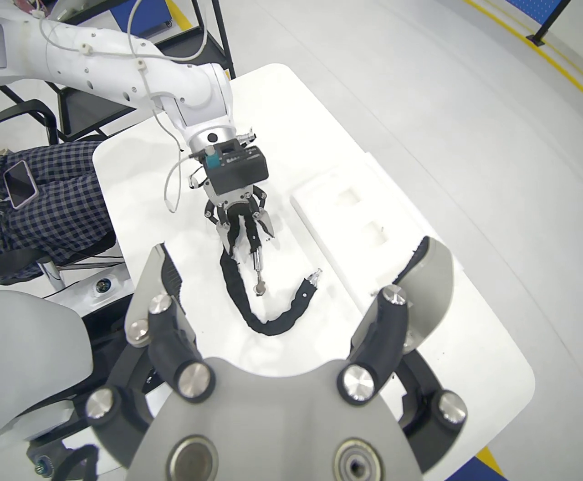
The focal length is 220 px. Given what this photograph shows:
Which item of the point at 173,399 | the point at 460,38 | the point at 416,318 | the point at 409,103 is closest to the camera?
the point at 173,399

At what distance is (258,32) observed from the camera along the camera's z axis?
1.59 meters

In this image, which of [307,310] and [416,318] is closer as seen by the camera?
[416,318]

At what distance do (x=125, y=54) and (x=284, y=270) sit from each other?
0.41 m

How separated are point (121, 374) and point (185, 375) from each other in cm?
3.3

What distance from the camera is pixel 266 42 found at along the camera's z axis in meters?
1.55

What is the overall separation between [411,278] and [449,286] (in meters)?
0.01

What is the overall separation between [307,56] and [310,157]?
1451mm

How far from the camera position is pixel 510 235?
1066 mm

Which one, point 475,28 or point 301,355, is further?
point 475,28

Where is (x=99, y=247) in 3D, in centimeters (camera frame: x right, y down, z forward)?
(-55.1, 5.1, 63.0)

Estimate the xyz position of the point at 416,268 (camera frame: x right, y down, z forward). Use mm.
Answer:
(51, 14, 82)

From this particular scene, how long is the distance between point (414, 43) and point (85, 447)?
279.0 cm

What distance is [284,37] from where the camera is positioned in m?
1.57

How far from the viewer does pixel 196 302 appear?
1.419 ft

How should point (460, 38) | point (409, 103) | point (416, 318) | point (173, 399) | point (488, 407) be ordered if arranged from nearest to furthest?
point (173, 399) → point (416, 318) → point (488, 407) → point (409, 103) → point (460, 38)

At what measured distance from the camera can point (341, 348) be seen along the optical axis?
402 millimetres

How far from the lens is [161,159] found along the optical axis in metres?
0.54

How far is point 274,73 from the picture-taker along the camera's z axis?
0.61 meters

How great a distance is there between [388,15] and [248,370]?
2.59m

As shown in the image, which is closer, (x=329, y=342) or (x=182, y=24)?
(x=329, y=342)

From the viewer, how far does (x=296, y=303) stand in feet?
1.38

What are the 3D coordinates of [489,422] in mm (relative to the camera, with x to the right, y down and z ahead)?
(389, 362, 350)
